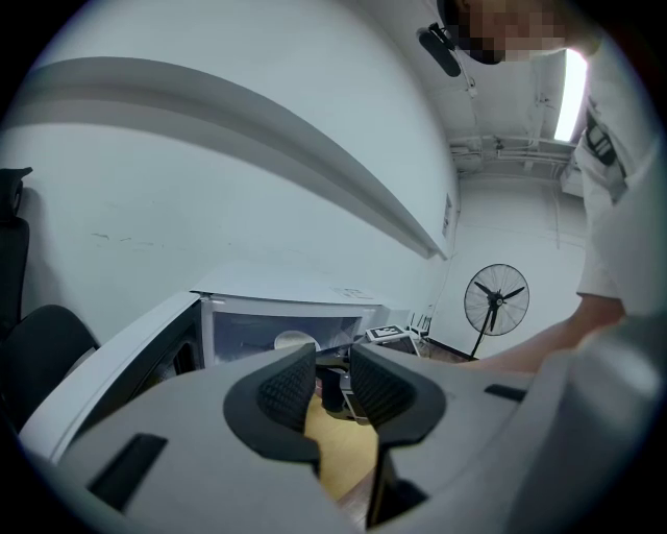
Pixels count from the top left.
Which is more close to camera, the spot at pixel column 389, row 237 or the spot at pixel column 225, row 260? the spot at pixel column 225, row 260
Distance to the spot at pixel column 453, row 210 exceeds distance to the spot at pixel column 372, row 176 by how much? 140.0 centimetres
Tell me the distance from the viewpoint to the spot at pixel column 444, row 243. 194.7 centimetres
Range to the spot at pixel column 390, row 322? 33.2 centimetres
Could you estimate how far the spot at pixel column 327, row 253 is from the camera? 81.9 centimetres
